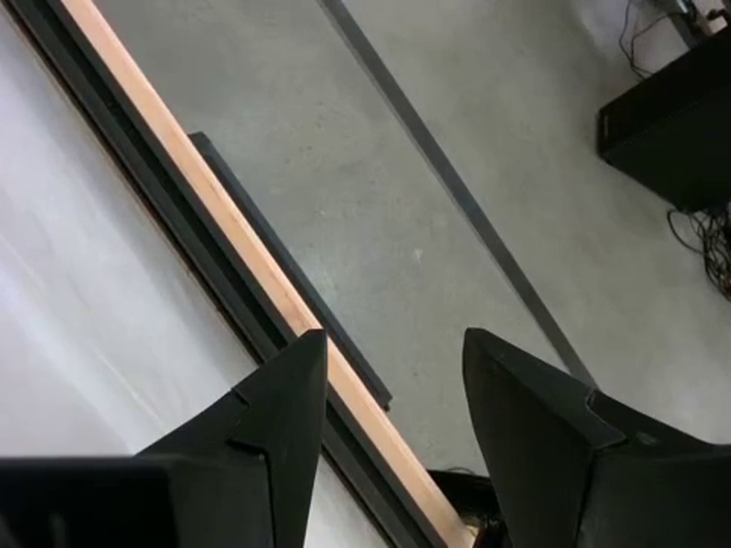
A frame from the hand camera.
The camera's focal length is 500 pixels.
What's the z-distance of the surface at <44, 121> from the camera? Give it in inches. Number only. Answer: 9.4
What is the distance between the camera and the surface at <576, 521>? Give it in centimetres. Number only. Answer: 6.5
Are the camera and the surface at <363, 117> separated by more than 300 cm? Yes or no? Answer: No.
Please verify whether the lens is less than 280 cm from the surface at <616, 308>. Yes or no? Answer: Yes.
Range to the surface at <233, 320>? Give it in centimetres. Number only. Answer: 25.4
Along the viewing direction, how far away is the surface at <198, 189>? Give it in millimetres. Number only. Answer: 254
